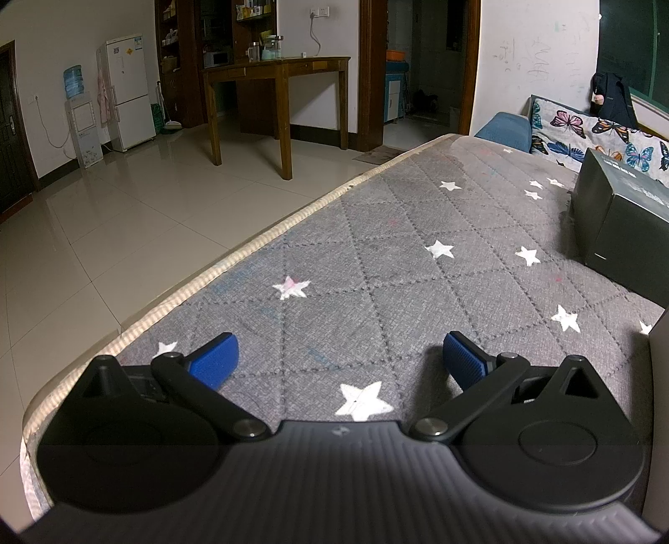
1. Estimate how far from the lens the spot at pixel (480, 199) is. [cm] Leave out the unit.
30.9
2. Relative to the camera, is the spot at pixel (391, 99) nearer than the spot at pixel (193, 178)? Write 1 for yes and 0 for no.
0
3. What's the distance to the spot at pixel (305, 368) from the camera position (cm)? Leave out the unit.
15.9
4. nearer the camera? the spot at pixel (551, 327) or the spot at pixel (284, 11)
spot at pixel (551, 327)
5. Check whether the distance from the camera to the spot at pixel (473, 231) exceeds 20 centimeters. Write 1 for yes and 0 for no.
1
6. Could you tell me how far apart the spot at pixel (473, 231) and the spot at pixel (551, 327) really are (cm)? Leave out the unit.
11.5
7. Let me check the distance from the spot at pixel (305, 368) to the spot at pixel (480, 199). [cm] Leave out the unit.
25.8
